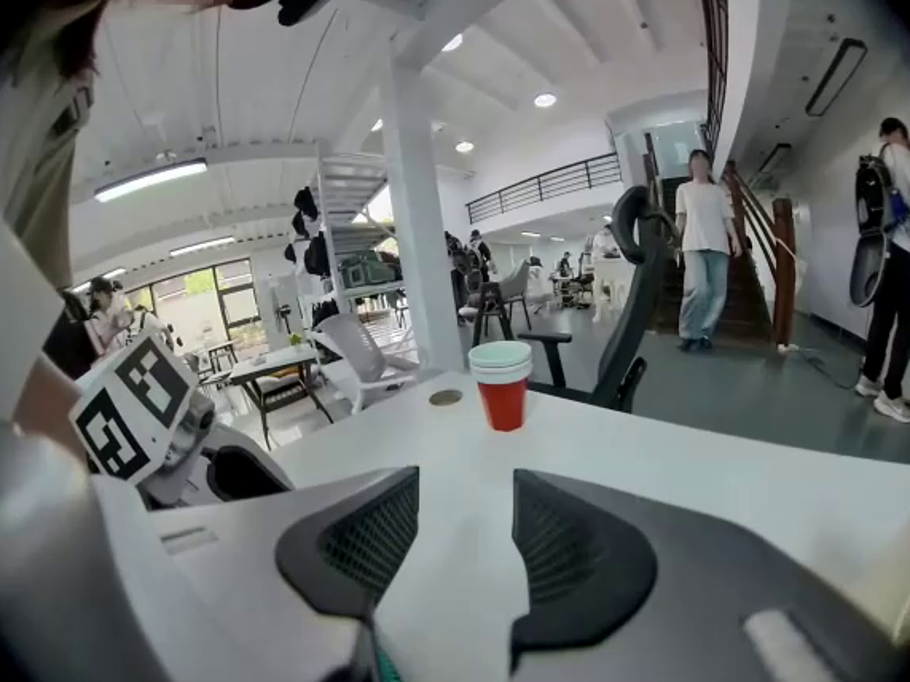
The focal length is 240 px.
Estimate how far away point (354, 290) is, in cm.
140.9
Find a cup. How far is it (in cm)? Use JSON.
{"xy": [501, 365], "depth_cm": 25.6}
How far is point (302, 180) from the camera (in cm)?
248.5
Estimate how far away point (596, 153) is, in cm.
361.1
